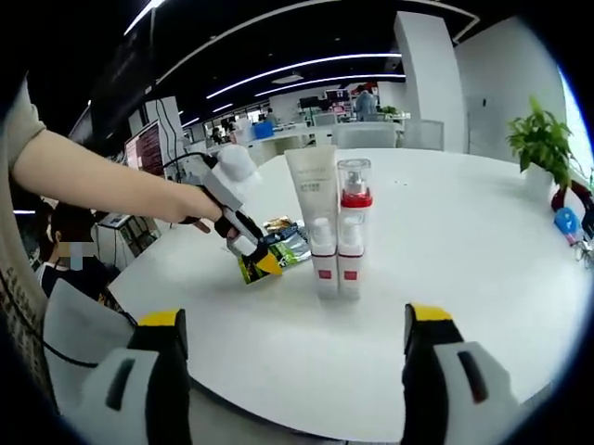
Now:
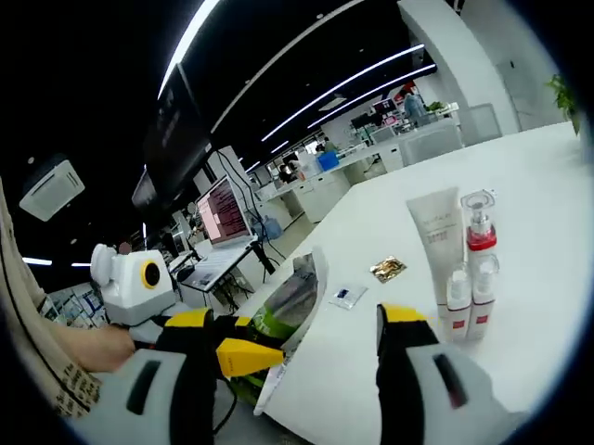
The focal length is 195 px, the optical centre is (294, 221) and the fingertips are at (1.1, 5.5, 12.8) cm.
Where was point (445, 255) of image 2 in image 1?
[315, 205]
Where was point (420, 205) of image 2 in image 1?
[297, 155]
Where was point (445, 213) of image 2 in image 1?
[320, 168]
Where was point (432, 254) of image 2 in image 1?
[303, 202]
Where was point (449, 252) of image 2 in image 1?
[320, 203]
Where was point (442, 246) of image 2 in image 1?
[313, 196]
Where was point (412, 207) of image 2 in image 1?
[290, 156]
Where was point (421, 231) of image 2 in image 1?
[295, 179]
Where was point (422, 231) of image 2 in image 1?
[296, 179]
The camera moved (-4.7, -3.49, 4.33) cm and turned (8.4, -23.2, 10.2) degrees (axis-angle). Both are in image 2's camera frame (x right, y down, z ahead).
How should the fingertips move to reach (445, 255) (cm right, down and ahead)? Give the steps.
Match in image 1: (315, 205)
Lens distortion: too large to triangulate
Estimated depth ≈ 16.2 cm
Right of the camera ≈ 16.2 cm
Down from the camera ≈ 3.6 cm
From the fingertips = (right, down, depth) − fingertips = (16.2, 3.6, 16.2) − (1.1, 5.5, 12.8) = (15.1, -1.9, 3.4) cm
Would the fingertips close on that exact spot? no
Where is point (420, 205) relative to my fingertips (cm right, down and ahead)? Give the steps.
Match in image 1: (297, 155)
Lens distortion: too large to triangulate
Estimated depth ≈ 16.4 cm
Right of the camera ≈ 12.5 cm
Down from the camera ≈ -1.7 cm
From the fingertips = (right, down, depth) − fingertips = (12.5, -1.7, 16.4) − (1.1, 5.5, 12.8) = (11.4, -7.2, 3.6) cm
Would the fingertips close on that exact spot? no
